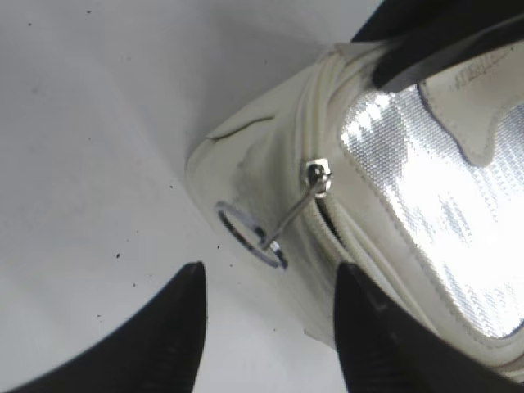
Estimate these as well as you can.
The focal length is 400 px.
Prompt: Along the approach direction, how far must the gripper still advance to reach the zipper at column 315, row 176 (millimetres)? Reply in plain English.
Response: In the gripper's forward direction, the gap from the tips to the zipper at column 315, row 176 measures 15 millimetres.

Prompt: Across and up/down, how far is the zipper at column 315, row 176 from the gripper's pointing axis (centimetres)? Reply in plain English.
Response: The alignment correction needed for the zipper at column 315, row 176 in the gripper frame is 1.3 centimetres right and 3.4 centimetres up.

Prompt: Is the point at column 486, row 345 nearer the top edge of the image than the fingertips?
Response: No.

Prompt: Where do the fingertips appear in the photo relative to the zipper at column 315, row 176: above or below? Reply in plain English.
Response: The fingertips appear below the zipper at column 315, row 176 in the photo.

